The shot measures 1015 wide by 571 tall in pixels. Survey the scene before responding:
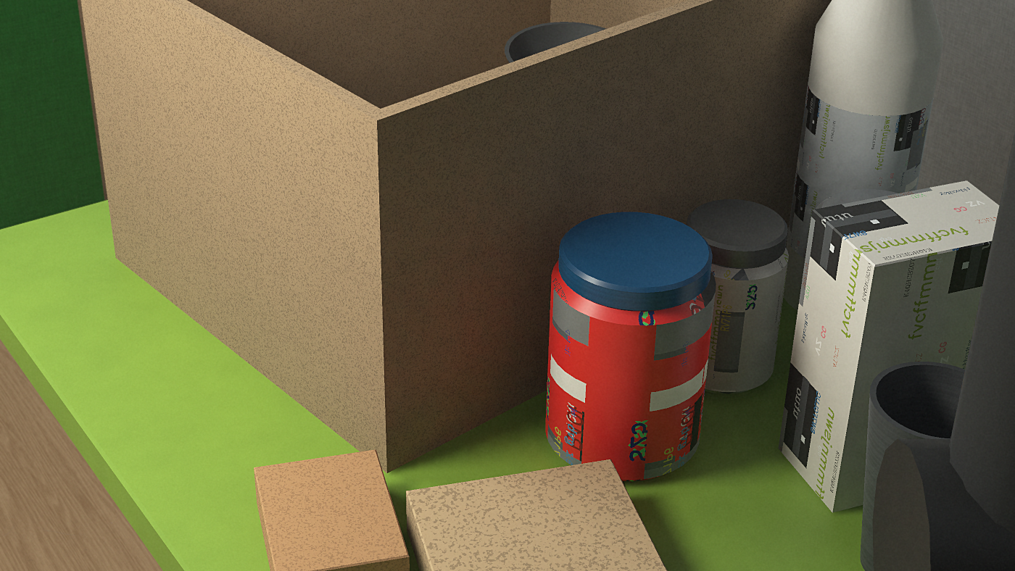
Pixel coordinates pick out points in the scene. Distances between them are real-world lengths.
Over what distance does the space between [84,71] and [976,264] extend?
2.287 m

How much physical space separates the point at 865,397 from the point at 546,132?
220 mm

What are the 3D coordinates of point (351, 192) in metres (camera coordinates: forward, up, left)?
(0.803, 0.048, 0.080)

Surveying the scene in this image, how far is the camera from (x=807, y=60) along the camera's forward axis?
988 mm

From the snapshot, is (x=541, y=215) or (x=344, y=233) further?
(x=541, y=215)

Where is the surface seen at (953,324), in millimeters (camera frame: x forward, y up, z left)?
(815, -20, -231)

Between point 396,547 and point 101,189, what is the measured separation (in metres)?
2.297

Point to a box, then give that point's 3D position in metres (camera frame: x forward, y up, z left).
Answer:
(877,317), at (0.792, -0.016, -0.187)

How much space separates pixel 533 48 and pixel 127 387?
358 mm

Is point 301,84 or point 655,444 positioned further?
point 655,444

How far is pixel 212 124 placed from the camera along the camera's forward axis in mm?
892

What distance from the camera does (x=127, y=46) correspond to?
941 mm

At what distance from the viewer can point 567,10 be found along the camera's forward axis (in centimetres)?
122.5

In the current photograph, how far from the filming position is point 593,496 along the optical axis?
822 millimetres

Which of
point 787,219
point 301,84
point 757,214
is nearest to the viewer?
point 301,84

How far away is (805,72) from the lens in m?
0.992

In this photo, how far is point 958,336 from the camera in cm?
82.1

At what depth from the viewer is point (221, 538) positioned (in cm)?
83.2
